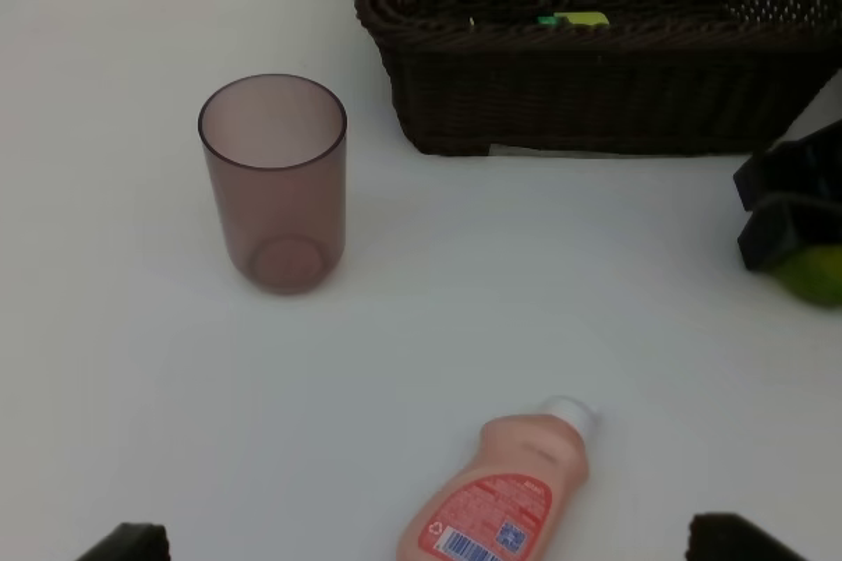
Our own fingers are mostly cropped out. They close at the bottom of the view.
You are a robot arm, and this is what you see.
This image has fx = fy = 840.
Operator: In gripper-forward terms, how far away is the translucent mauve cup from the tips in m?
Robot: 0.280 m
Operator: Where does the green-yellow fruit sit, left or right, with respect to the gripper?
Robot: right
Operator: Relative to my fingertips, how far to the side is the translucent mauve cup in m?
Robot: 0.060 m left
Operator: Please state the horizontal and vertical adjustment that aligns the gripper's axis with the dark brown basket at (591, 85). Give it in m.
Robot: 0.105 m right, then 0.020 m up
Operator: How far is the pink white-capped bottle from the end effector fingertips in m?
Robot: 0.246 m
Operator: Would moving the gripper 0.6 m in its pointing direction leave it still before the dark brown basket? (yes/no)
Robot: no
